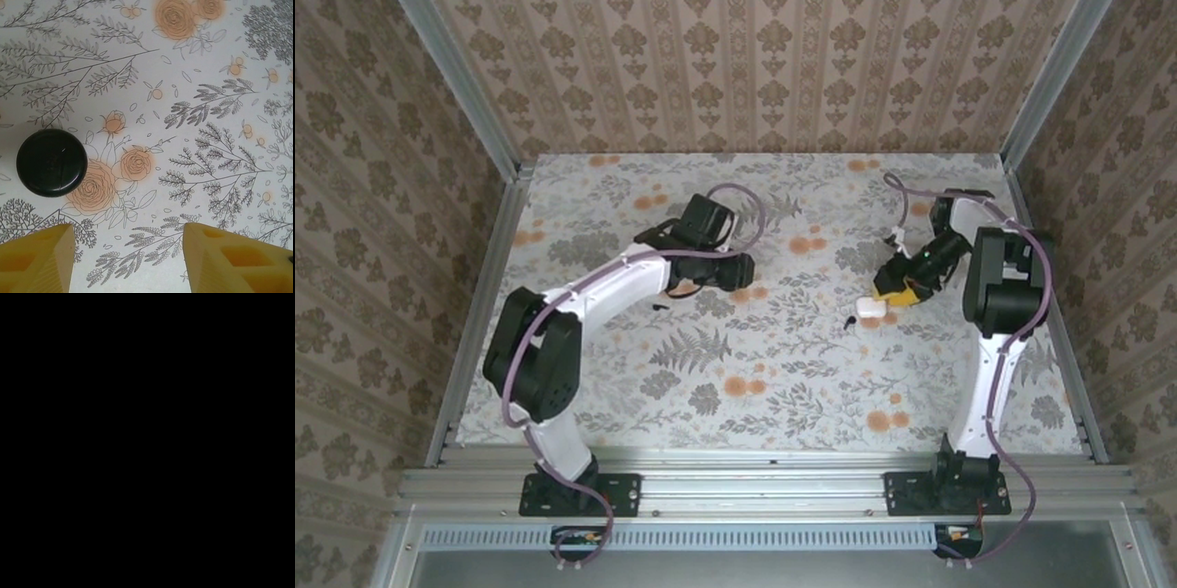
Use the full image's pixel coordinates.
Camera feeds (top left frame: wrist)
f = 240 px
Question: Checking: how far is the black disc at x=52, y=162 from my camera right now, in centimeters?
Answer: The range from the camera to the black disc at x=52, y=162 is 16.4 centimeters.

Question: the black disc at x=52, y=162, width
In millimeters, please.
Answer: The true width of the black disc at x=52, y=162 is 48 millimeters.

